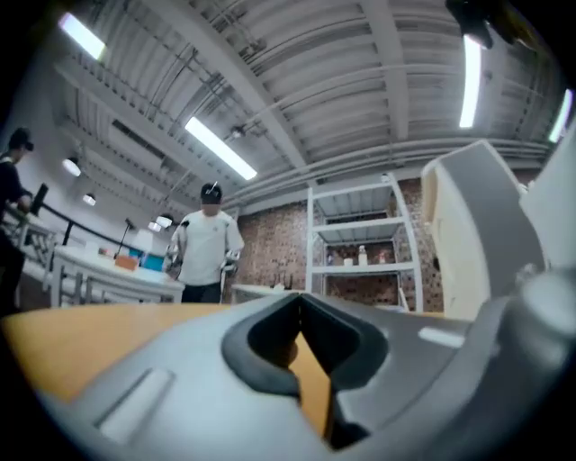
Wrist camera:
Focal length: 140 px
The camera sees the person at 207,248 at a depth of 996 millimetres.
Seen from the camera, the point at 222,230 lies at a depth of 1091 millimetres.
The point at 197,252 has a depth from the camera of 952 millimetres.
